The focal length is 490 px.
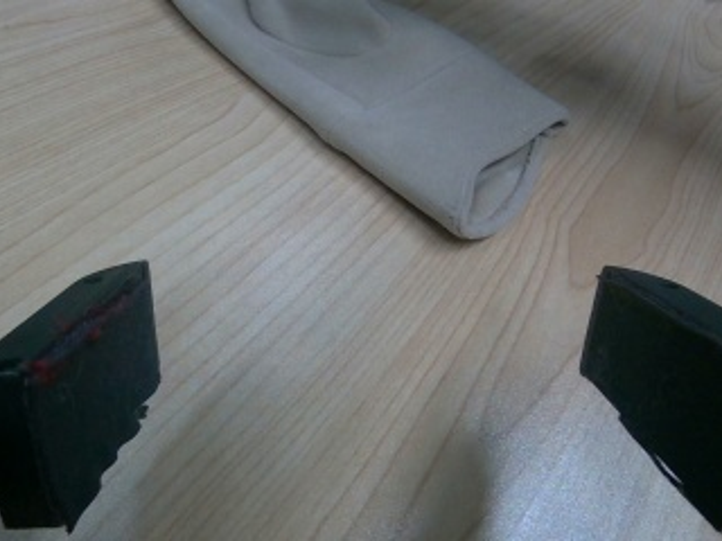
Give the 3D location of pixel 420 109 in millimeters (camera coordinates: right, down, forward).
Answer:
(21, -59, 181)

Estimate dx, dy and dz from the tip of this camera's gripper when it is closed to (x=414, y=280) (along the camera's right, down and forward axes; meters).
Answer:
(0.014, -0.005, 0.027)

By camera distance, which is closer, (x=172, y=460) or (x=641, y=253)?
(x=172, y=460)

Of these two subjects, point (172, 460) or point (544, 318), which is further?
point (544, 318)

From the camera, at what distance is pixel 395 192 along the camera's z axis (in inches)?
6.36

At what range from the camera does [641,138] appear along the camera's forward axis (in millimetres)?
203

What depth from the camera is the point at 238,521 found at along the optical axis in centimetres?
9.7

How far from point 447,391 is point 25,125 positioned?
0.156m

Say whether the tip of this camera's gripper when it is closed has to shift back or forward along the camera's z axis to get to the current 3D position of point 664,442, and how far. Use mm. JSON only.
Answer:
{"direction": "back", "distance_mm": 37}

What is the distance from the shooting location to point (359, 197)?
157 millimetres

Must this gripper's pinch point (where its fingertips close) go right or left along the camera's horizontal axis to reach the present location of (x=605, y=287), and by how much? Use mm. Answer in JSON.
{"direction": "right", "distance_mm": 43}

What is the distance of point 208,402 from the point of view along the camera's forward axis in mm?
110

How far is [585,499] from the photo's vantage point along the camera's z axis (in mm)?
112

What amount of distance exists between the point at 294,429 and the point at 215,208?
0.071 m

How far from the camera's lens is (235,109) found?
0.175m

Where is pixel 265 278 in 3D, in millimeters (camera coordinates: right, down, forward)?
(-26, 2, 133)

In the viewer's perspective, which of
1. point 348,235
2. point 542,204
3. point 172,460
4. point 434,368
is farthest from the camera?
point 542,204

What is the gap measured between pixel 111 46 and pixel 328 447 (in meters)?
0.176

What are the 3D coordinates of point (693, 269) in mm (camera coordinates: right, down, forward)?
(105, 0, 162)

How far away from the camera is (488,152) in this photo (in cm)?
16.9

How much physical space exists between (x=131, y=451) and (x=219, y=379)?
24 millimetres

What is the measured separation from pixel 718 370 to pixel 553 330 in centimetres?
7.2

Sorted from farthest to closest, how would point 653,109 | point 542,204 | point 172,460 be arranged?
1. point 653,109
2. point 542,204
3. point 172,460

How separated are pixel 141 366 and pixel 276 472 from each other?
0.133 ft

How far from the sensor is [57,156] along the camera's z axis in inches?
5.80

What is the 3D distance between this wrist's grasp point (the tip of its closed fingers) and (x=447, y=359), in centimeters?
2.9

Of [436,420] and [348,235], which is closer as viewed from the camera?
[436,420]
